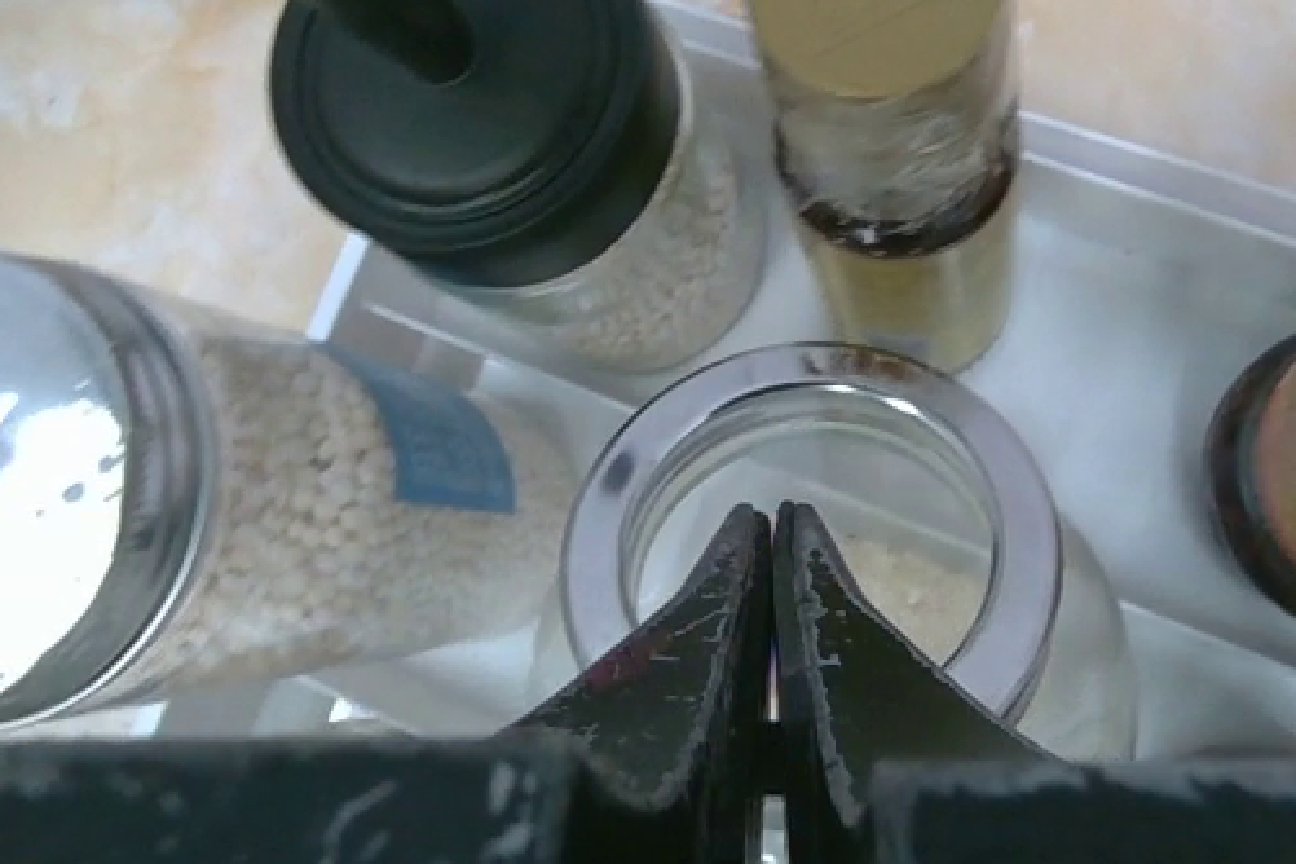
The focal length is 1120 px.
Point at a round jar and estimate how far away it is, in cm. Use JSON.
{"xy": [76, 497], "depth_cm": 12.4}
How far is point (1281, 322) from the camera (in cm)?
25.6
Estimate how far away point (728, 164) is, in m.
0.231
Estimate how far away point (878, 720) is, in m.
0.080
